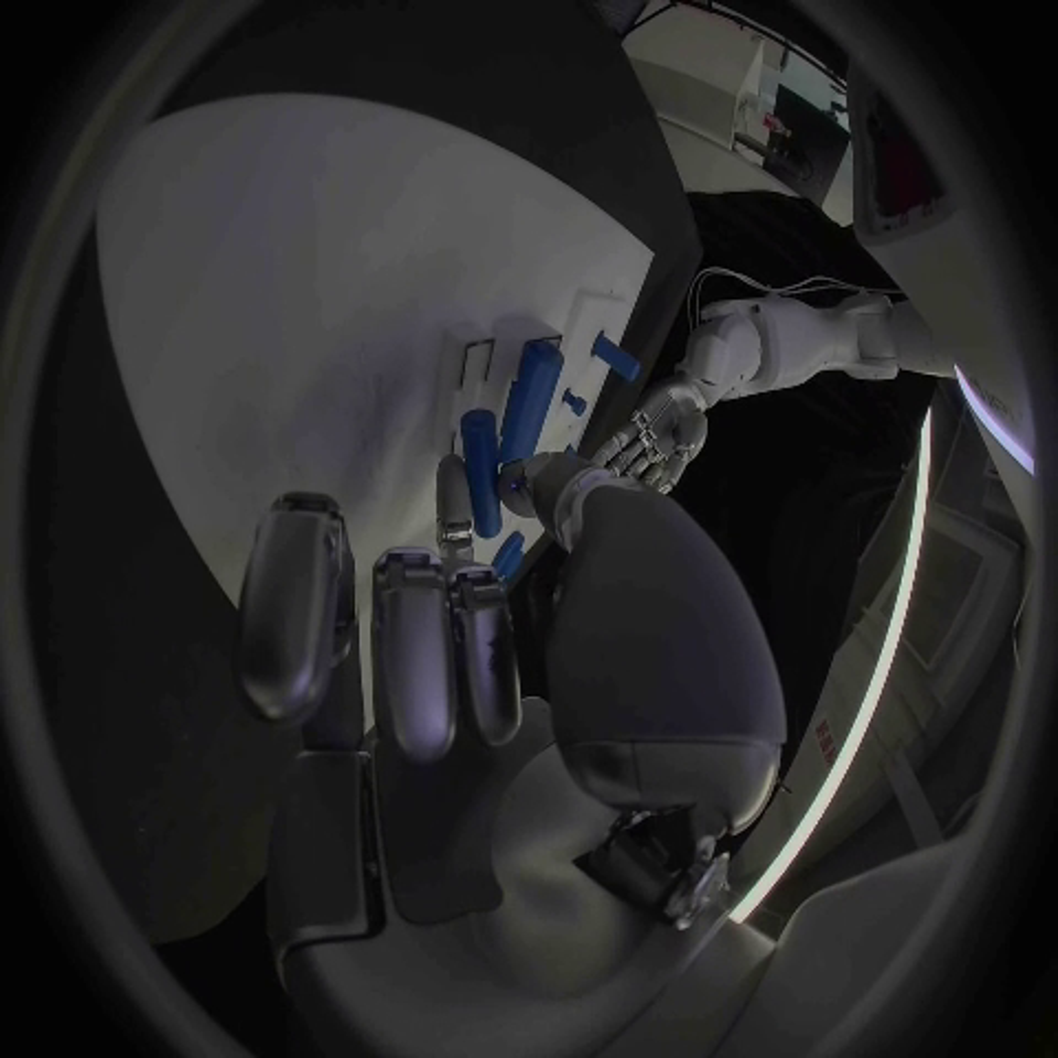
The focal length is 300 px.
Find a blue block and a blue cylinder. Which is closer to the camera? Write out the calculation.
Blue block: at (627, 364), depth ≈ 22.6 cm
Blue cylinder: at (541, 364), depth ≈ 14.0 cm
Compare the depths: 14.0 < 22.6
Closer: blue cylinder
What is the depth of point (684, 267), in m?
0.39
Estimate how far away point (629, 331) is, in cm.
32.4
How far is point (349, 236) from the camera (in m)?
0.06
